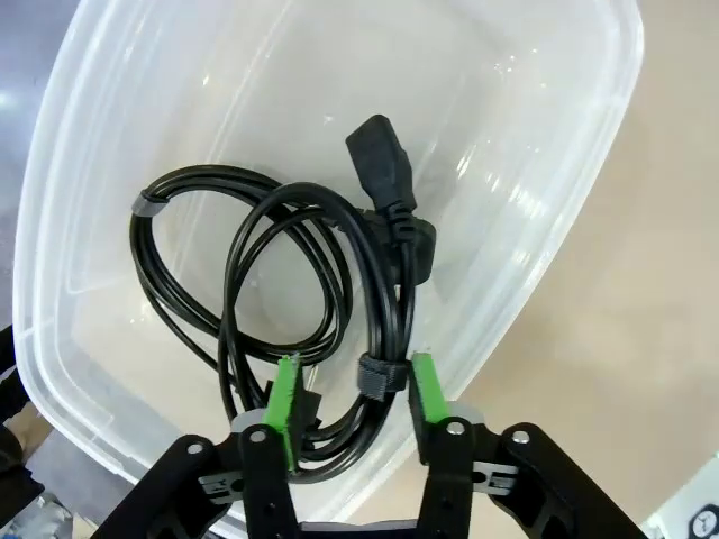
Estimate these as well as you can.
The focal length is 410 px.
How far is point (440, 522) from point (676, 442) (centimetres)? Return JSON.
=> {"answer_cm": 34.9}
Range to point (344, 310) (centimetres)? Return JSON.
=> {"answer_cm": 24.1}
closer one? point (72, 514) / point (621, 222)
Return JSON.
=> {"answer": "point (621, 222)"}
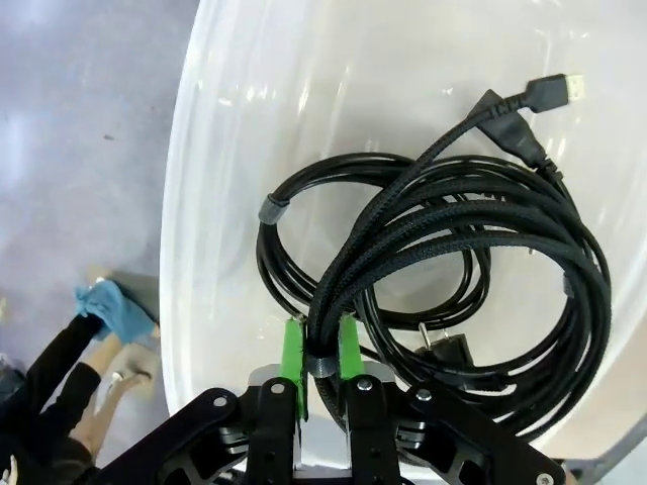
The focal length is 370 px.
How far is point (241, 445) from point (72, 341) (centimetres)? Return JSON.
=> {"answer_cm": 139.1}
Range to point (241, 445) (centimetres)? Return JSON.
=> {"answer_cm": 9.6}
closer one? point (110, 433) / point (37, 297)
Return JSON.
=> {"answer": "point (37, 297)"}
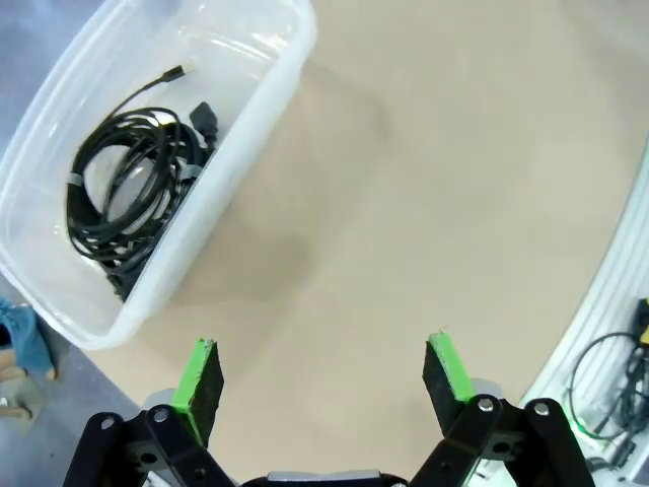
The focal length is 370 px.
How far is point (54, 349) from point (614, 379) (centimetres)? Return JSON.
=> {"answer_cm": 187.4}
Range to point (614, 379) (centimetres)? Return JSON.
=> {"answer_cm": 47.6}
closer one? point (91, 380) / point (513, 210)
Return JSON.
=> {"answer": "point (513, 210)"}
